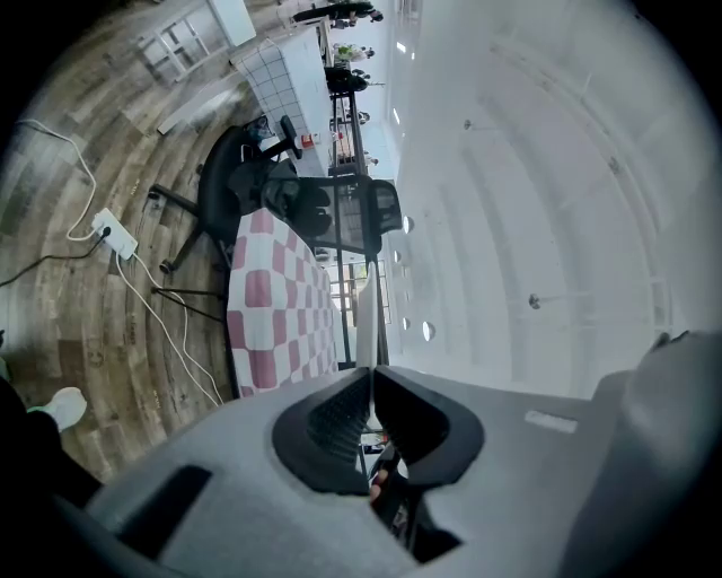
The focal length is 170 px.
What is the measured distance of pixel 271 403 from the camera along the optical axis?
6.3cm

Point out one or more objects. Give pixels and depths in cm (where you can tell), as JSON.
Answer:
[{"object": "checked table", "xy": [278, 312], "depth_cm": 41.7}, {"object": "plate", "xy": [367, 304]}]

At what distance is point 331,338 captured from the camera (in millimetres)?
910

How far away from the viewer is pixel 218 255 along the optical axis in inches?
38.33

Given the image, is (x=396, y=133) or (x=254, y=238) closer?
(x=254, y=238)

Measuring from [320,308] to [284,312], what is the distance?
34.3cm

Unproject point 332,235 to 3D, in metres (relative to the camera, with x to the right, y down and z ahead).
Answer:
(-0.185, -0.304, 0.951)

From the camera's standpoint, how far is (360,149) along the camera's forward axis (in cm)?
130.8

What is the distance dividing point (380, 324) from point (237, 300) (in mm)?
804

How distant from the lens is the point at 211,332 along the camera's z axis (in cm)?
88.3

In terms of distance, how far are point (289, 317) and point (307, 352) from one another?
0.175m

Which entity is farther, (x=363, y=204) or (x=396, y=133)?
(x=396, y=133)

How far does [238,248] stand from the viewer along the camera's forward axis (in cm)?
38.0

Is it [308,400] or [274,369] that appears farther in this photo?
[274,369]

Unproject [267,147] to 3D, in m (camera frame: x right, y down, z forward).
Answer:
(-0.535, -0.782, 0.712)

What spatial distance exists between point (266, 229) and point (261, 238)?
31mm

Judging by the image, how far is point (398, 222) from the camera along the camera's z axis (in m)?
0.995

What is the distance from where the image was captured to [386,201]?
1.002 metres
